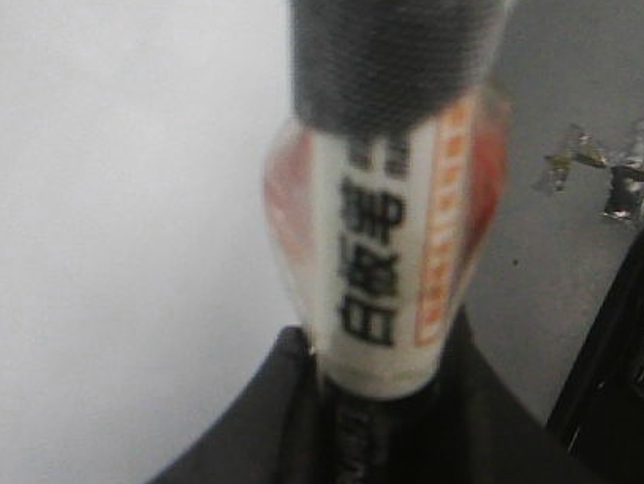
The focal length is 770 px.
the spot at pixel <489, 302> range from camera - 97.9 cm.
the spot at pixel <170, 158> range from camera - 26.0 cm.
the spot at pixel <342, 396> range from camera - 9.5 cm.
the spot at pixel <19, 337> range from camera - 25.6 cm.
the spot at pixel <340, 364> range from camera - 9.1 cm.
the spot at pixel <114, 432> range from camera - 28.5 cm.
